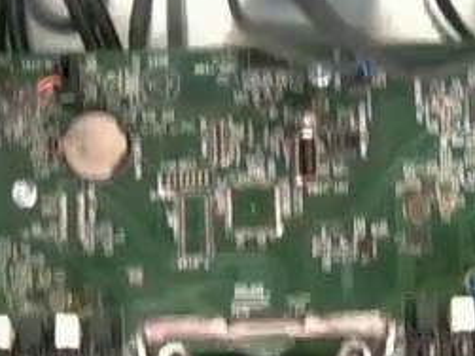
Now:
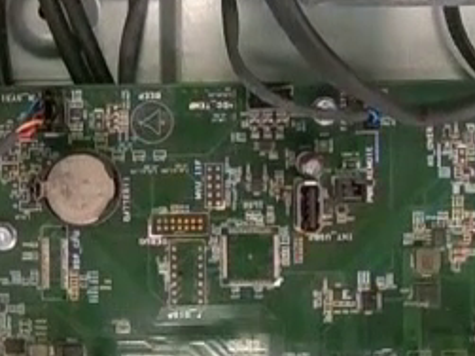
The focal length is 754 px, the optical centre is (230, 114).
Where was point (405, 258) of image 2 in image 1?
[398, 206]
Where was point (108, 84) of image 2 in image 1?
[119, 51]
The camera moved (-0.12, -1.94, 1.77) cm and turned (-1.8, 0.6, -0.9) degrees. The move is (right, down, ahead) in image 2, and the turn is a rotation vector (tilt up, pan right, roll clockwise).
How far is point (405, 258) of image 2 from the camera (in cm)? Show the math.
Same point in image 1: (398, 206)
Lens distortion: small
Without the rotation = (398, 206) rotated by (1.8, -0.6, 0.9) degrees = (388, 184)
Parallax in y = 184 − 258 = -74 px
Pixels from centre = 184 − 114 = 70 px
Depth = (focal length × move down − pixels from centre × move ahead) ÷ parallax = (754 × (-1.94) − 70 × 1.77) ÷ (-74) = (-1462.76 − 123.9) ÷ (-74) = -1586.66 ÷ (-74) = 21.4 cm
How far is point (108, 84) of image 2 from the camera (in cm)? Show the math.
Same point in image 1: (119, 51)
Lens distortion: small
Without the rotation = (119, 51) rotated by (1.8, -0.6, 0.9) degrees = (112, 25)
Parallax in y = 25 − 84 = -59 px
Pixels from centre = 25 − 114 = -89 px
Depth = (focal length × move down − pixels from centre × move ahead) ÷ parallax = (754 × (-1.94) − (-89) × 1.77) ÷ (-59) = (-1462.76 − (-157.53)) ÷ (-59) = -1305.23 ÷ (-59) = 22.1 cm
